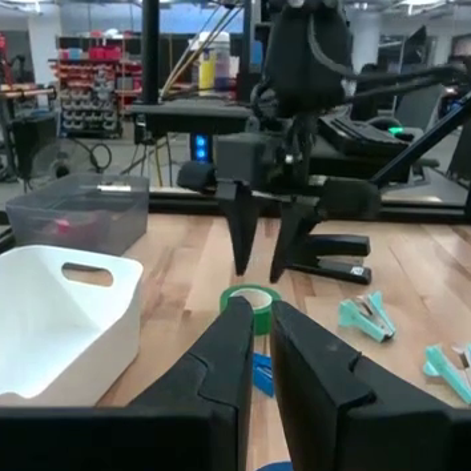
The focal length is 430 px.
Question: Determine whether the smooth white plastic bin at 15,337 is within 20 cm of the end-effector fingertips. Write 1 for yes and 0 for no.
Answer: 0

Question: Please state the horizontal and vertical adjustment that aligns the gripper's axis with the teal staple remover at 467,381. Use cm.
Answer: right by 19.8 cm / down by 17.9 cm

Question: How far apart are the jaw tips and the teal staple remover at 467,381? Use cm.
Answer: 33.7 cm

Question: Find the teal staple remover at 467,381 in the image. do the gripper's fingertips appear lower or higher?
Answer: higher

